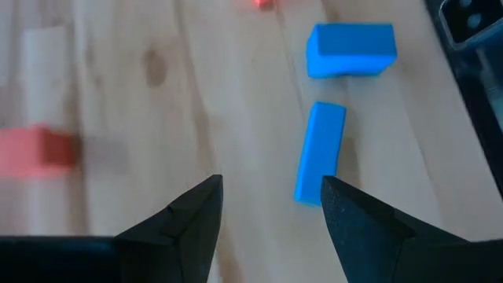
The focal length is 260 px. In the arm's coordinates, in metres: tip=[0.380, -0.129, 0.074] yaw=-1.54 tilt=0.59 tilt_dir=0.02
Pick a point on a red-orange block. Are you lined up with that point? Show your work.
Red-orange block: at (37, 156)
Going straight down, the gripper lands at: (266, 196)
Offset right in the image ≈ -0.156 m
Offset up in the image ≈ 0.026 m
Image right, in the arm's axes = (cos(yaw), sin(yaw)) = (cos(-1.54), sin(-1.54)) = (0.031, -1.000)
Image up, in the arm's axes = (-sin(yaw), cos(yaw)) = (1.000, 0.031)
Move = offset right × image right + offset up × image up = -0.156 × (0.031, -1.000) + 0.026 × (1.000, 0.031) = (0.021, 0.157) m
New position = tip + move = (0.380, -0.129) + (0.021, 0.157) = (0.401, 0.028) m
Distance to move = √(0.021² + 0.157²) = 0.158 m
Lined up (within 0.02 m)? 0.158 ≥ 0.02, so no
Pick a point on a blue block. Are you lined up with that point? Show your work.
Blue block: at (325, 125)
Going straight down, the gripper lands at: (266, 196)
Offset right in the image ≈ 0.045 m
Offset up in the image ≈ 0.052 m
Image right, in the arm's axes = (cos(yaw), sin(yaw)) = (cos(-1.54), sin(-1.54)) = (0.031, -1.000)
Image up, in the arm's axes = (-sin(yaw), cos(yaw)) = (1.000, 0.031)
Move = offset right × image right + offset up × image up = 0.045 × (0.031, -1.000) + 0.052 × (1.000, 0.031) = (0.053, -0.043) m
New position = tip + move = (0.380, -0.129) + (0.053, -0.043) = (0.433, -0.172) m
Distance to move = √(0.053² + (-0.043)²) = 0.068 m
Lined up (within 0.02 m)? 0.068 ≥ 0.02, so no
